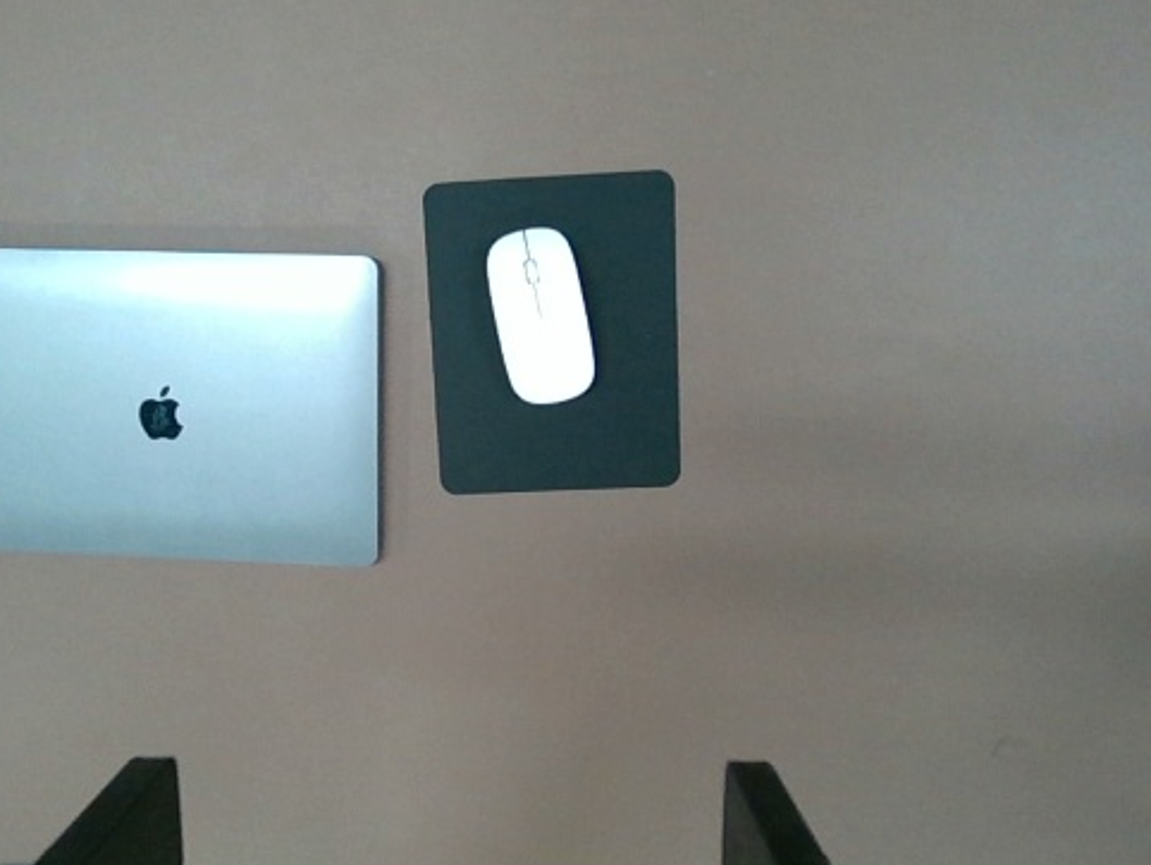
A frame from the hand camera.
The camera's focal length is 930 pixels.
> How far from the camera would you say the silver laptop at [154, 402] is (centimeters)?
63.5 centimeters
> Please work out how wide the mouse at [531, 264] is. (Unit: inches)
2.3 inches
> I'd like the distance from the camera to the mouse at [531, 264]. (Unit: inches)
23.4 inches
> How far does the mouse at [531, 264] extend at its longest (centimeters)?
11.3 centimeters
